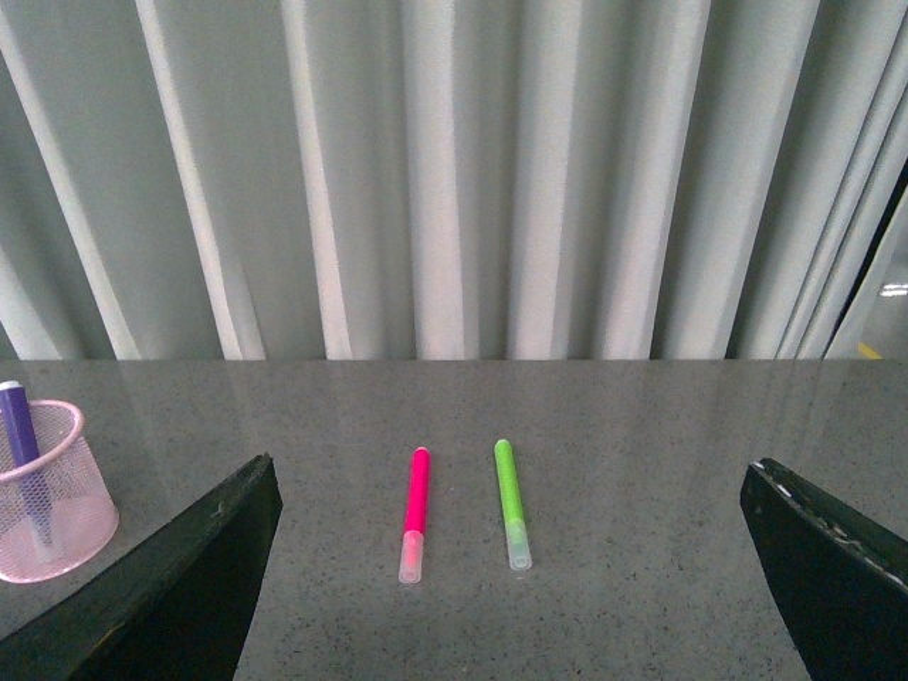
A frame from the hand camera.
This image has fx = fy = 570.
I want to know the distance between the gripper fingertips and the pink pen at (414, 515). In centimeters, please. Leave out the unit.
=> 35.5
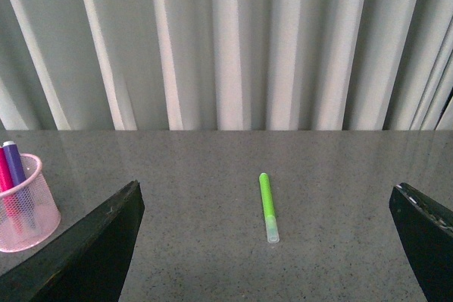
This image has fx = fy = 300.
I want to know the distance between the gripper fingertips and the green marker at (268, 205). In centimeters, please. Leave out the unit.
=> 36.6
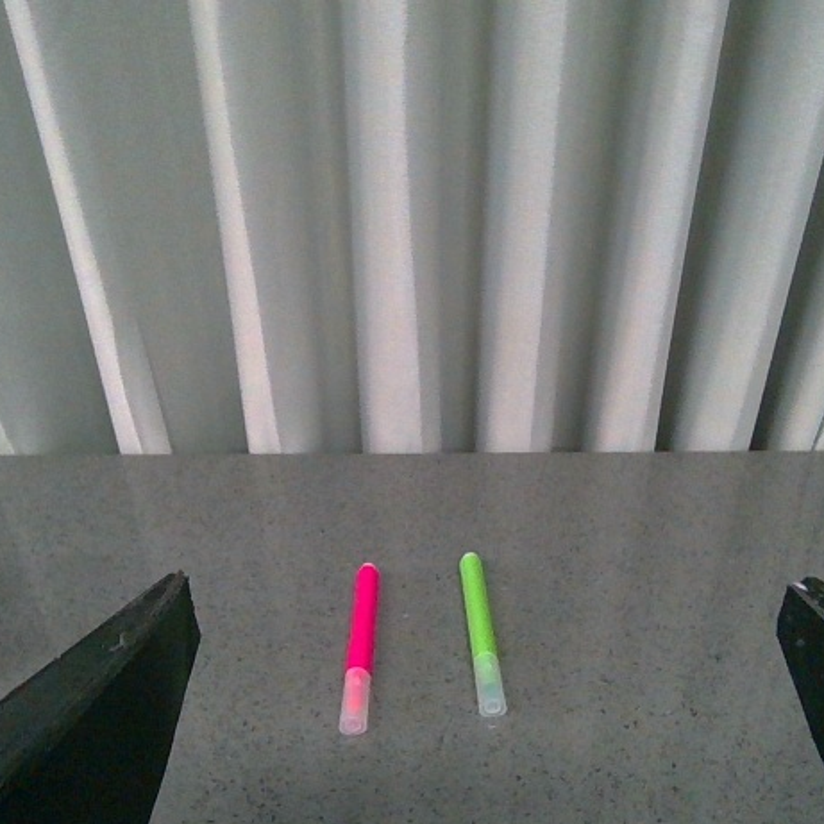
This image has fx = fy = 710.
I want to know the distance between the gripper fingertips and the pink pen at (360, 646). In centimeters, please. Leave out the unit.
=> 35.7
